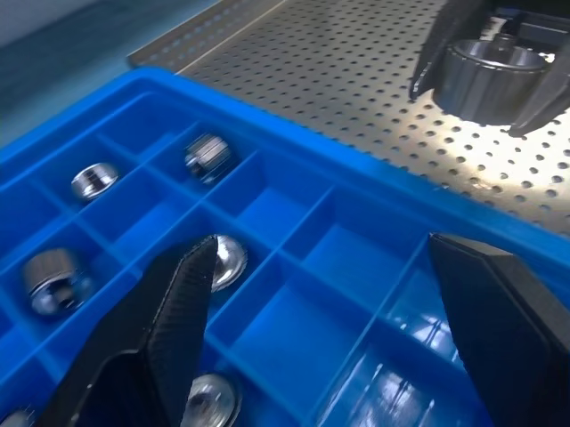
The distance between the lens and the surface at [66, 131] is 23.4 cm.
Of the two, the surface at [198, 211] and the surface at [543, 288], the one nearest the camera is the surface at [543, 288].
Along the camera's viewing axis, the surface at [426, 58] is 13.7 cm out.
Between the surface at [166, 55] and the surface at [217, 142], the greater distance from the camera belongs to the surface at [166, 55].
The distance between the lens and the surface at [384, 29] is 38.2 cm.
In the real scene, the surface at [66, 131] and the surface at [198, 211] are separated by 11.8 cm, point to point.
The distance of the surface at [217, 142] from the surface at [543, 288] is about 20.2 cm.
